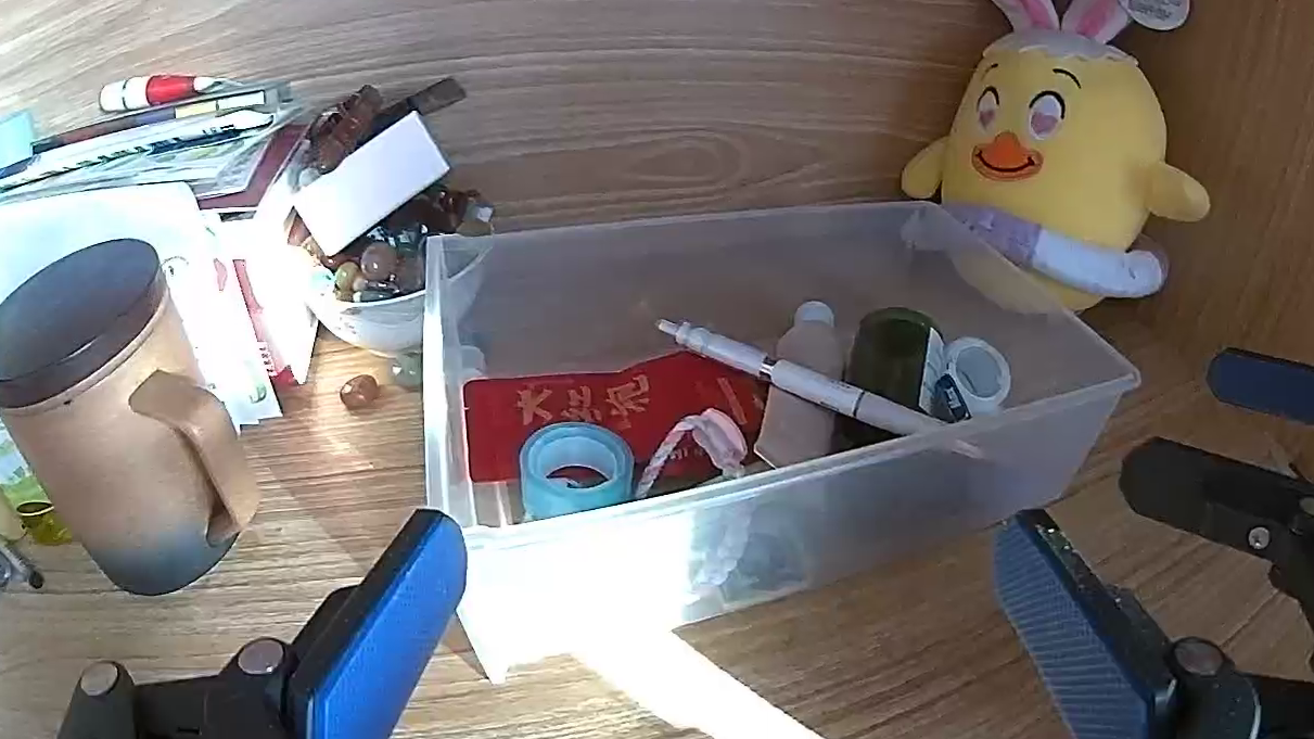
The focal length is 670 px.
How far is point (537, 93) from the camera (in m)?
0.344
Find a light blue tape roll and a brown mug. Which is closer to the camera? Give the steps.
Light blue tape roll: at (565, 444), depth ~ 22.8 cm
Brown mug: at (167, 469), depth ~ 16.2 cm
Compare the depths: 16.2 < 22.8
Closer: brown mug
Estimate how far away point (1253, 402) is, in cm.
17.3
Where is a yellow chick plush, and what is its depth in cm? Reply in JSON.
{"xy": [1054, 165], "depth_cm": 33.2}
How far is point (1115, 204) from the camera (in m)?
0.325
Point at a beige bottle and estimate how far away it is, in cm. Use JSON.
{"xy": [794, 430], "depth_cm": 24.7}
